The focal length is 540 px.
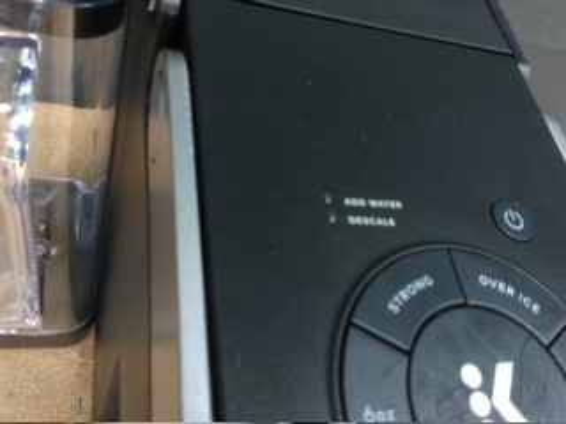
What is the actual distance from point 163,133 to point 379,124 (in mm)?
54

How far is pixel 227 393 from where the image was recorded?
0.09 m

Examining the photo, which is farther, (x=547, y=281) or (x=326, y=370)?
(x=547, y=281)

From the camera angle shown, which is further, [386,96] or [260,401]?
[386,96]

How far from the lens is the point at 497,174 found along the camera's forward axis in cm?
14.3

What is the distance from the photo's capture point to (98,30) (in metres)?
0.16

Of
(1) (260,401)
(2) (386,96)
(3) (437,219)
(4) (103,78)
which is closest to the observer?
(1) (260,401)

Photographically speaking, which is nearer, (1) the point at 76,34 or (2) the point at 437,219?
(2) the point at 437,219

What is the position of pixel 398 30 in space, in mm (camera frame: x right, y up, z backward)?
(33, 55, -167)

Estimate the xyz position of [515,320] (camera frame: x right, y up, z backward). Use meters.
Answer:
(0.047, -0.023, -0.116)

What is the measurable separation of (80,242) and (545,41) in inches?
15.23

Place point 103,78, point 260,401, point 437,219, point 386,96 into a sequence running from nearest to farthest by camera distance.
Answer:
point 260,401
point 437,219
point 386,96
point 103,78

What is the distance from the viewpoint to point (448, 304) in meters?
0.11

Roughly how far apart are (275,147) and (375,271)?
0.04 m

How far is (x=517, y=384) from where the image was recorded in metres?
0.11

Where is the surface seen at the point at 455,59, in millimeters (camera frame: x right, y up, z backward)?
(50, 47, -168)

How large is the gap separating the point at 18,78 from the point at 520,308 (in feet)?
0.46

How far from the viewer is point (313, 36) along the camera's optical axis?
0.15 m

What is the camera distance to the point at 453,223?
127 millimetres

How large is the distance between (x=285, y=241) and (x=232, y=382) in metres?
0.03

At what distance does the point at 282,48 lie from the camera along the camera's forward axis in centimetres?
14.3

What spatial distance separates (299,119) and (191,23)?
37mm

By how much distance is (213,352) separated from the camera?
92mm
